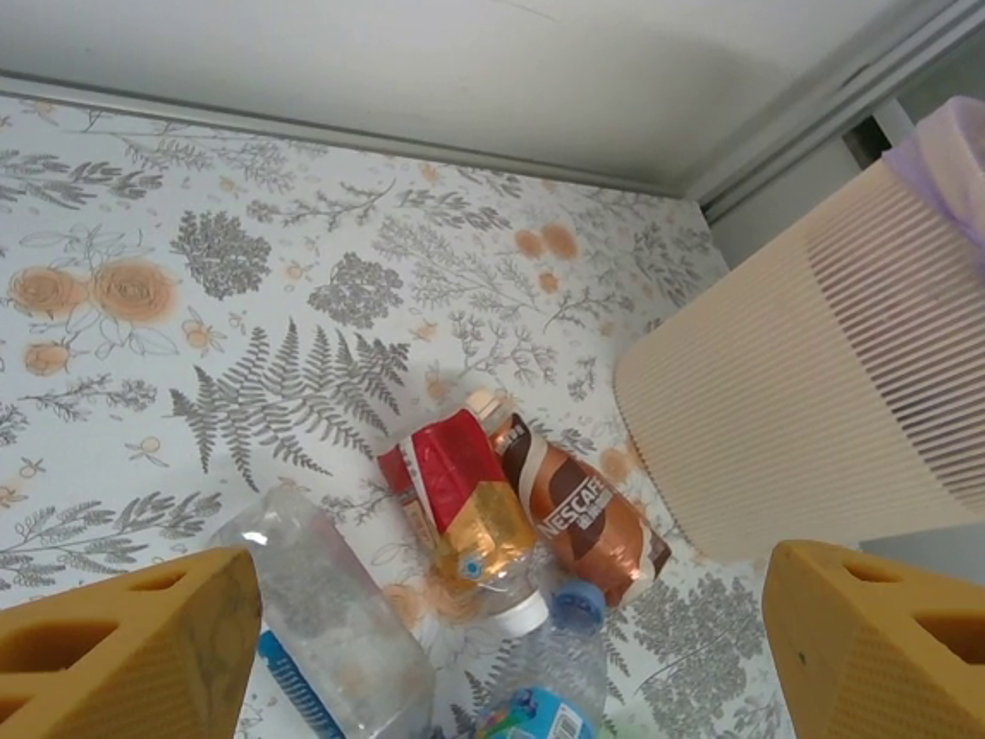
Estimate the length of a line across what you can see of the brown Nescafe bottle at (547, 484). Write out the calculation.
Actual size ≈ 15.8 cm
Edge pixels: (468, 405), (649, 586)
Apparent size = √((649 - 468)² + (586 - 405)²) = 256 px
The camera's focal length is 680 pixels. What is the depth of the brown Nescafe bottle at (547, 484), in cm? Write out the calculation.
Distance = focal length × actual size / apparent size = 680 × 15.8 / 256 = 42.0 cm
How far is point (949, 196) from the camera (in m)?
0.354
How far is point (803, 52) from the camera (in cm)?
70.5
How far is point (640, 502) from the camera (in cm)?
52.5
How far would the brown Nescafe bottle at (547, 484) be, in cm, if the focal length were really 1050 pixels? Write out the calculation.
Distance = focal length × actual size / apparent size = 1050 × 15.8 / 256 = 64.8 cm
